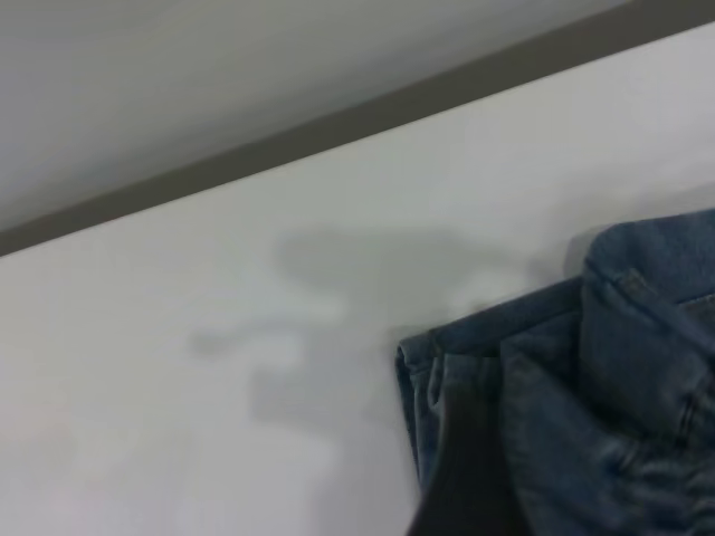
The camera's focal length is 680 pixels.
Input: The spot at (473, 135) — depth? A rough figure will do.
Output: Approximately 12in.
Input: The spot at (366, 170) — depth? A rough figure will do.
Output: Approximately 12in.
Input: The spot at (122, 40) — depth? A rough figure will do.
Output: Approximately 12in.
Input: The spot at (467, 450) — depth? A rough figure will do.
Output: Approximately 4in.
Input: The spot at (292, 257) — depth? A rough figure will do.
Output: Approximately 12in.
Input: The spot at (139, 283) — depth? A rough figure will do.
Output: Approximately 12in.
